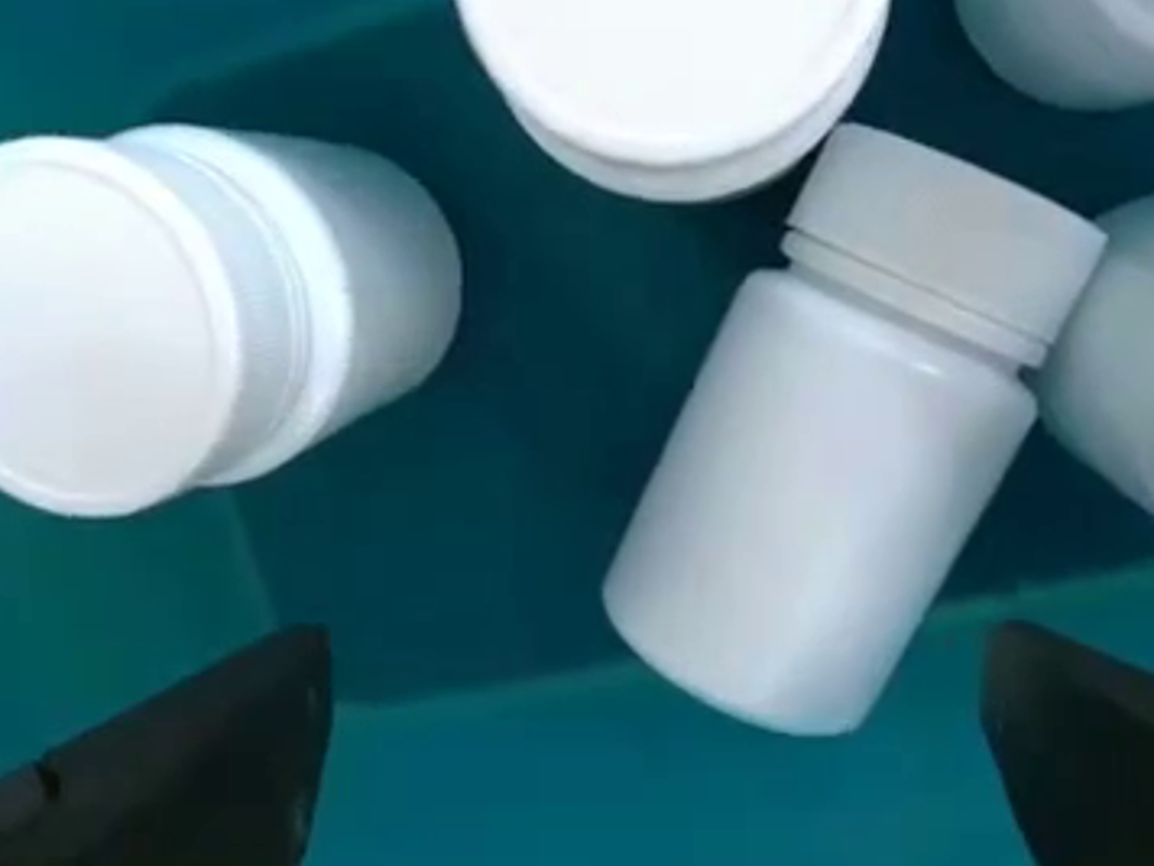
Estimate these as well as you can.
- If someone accidentally deleted half the image and the white ribbed cap at x=938, y=225 survived, which half went, left or right? Format: JSON
- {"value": "left"}
- Should someone behind the camera, looking the same way, grab the white ribbed cap at x=938, y=225 with their right or left hand if they want to reach across their body? Format: JSON
- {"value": "left"}
